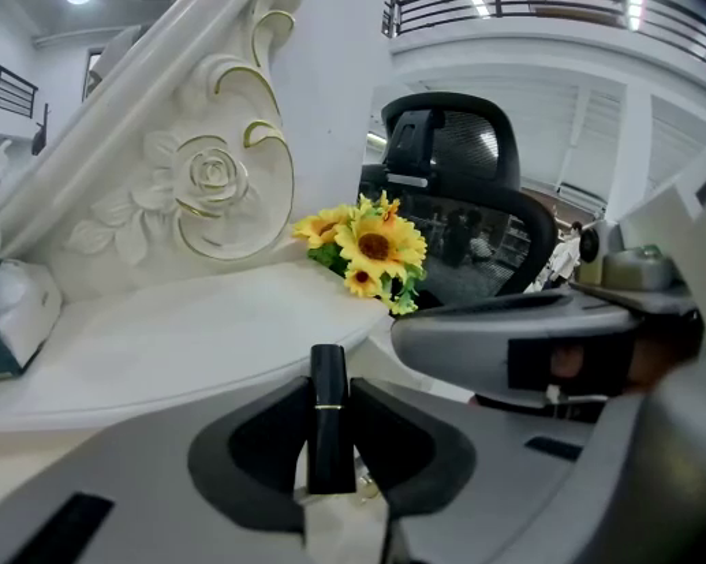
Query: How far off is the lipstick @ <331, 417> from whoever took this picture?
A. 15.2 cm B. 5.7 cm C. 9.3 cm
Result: C
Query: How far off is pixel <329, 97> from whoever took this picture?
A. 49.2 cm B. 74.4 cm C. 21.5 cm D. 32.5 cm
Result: C
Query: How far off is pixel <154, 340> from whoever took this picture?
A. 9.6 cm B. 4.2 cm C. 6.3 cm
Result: A
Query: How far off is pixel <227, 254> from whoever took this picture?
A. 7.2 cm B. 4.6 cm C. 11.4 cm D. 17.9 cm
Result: D
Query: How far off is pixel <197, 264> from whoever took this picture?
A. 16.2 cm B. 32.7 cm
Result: A
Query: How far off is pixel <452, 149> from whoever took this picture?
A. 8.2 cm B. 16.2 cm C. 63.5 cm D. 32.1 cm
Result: D
